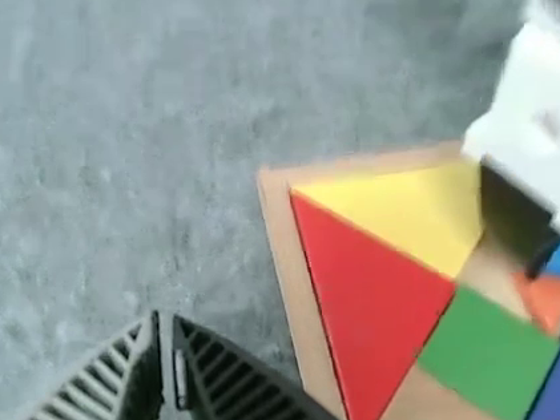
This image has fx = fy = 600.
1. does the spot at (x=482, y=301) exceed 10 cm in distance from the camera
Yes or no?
Yes
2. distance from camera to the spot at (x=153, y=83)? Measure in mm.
About 233 mm
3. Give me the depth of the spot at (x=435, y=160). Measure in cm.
About 22.8 cm
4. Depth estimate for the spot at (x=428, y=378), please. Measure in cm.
About 18.6 cm
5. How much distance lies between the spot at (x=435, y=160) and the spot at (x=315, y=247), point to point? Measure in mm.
About 59 mm
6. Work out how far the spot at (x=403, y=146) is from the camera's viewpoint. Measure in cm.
About 23.1 cm
